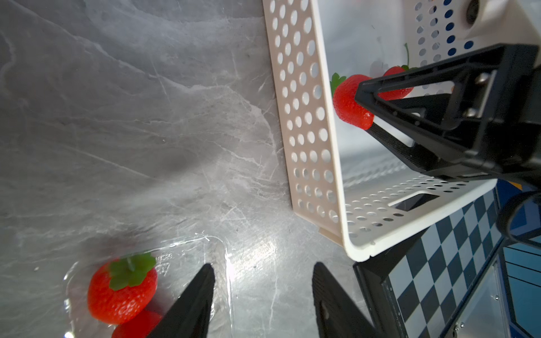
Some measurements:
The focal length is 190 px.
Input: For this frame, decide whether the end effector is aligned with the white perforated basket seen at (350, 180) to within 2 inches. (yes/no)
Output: No
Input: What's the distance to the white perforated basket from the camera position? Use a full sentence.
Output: From the lens, the white perforated basket is about 9.6 inches away.
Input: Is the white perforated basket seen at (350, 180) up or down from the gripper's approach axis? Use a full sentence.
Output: For pointing at the white perforated basket seen at (350, 180), the required vertical shift in the tool frame is down.
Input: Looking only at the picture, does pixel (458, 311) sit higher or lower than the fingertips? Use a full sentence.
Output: In the picture, pixel (458, 311) appears lower than the fingertips.
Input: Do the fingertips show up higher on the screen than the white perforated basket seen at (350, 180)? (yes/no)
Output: No.
